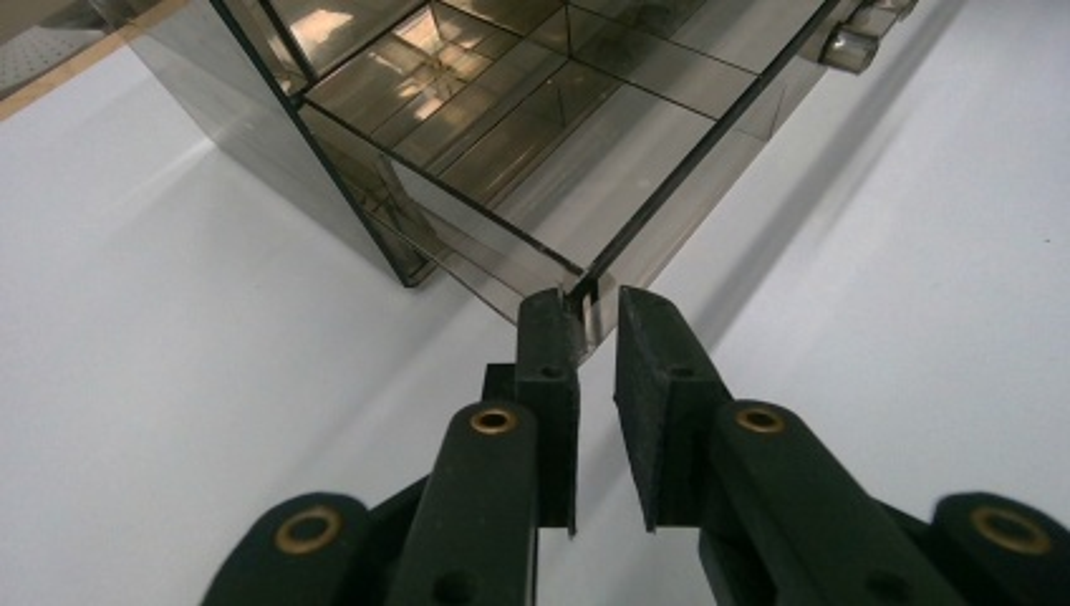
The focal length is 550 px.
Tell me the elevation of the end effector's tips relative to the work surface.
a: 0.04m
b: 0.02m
a: 0.04m

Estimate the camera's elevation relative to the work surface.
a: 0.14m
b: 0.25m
a: 0.14m

